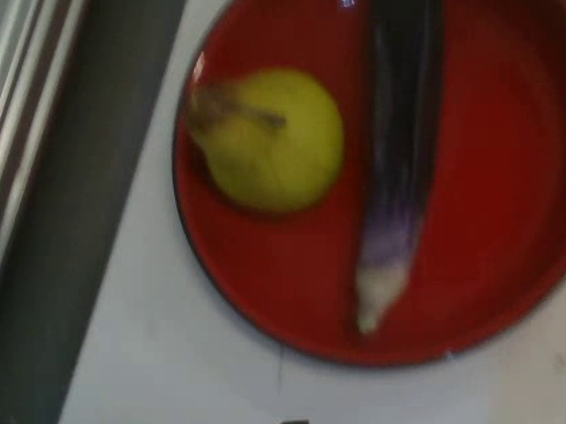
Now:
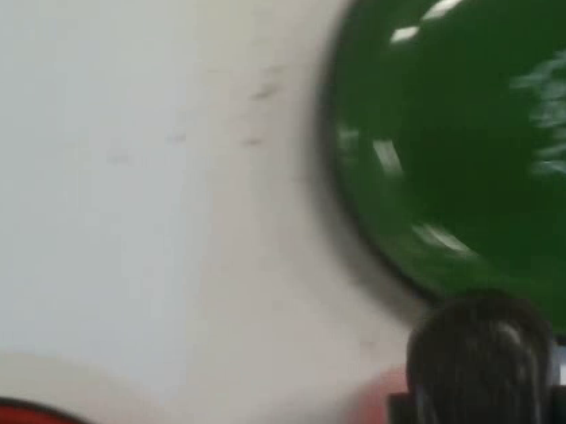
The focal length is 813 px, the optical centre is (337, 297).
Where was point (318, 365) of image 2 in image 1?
out of view
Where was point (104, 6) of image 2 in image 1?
out of view
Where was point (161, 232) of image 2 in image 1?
out of view
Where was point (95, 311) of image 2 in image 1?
out of view
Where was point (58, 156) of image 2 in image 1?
out of view
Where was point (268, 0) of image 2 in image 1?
out of view
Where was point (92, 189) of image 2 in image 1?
out of view
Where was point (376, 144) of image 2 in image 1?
out of view
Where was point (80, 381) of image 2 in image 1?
out of view
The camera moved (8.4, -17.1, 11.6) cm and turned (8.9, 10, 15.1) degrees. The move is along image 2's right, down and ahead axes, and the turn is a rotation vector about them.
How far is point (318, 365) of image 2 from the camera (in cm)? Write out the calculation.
Same point in image 1: out of view, so can't triangulate
Depth ≈ 36.3 cm
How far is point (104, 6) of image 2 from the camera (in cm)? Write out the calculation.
Same point in image 1: out of view, so can't triangulate
Depth ≈ 41.6 cm
